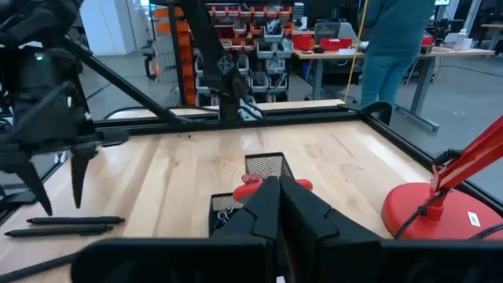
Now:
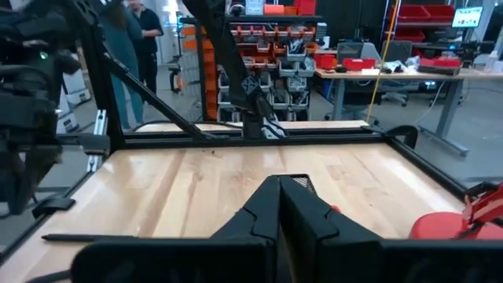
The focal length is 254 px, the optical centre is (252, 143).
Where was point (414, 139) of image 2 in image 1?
[388, 115]
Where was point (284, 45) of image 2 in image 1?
[261, 26]
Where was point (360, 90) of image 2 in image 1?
[338, 71]
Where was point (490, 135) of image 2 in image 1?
[458, 111]
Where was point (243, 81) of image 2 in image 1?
[218, 60]
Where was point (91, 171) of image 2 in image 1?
[59, 162]
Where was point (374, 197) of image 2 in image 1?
[350, 173]
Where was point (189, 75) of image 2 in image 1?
[164, 60]
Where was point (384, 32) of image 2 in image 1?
[360, 11]
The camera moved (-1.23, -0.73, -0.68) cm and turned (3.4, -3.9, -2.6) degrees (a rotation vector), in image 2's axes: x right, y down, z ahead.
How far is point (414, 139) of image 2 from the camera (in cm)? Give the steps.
In image 1: (388, 115)
Lens distortion: small
Corrected for the turn = (388, 115) rotated by (-3.4, 3.9, 2.6) degrees = (411, 136)
Shift in x = 411 - 414 = -3 px, too small to triangulate
Depth by eye ≈ 69.3 cm
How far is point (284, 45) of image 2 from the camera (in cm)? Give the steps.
In image 1: (261, 26)
Lens distortion: small
Corrected for the turn = (261, 26) rotated by (-3.4, 3.9, 2.6) degrees = (283, 44)
Shift in x = 283 - 284 = -1 px, too small to triangulate
Depth by eye ≈ 210.4 cm
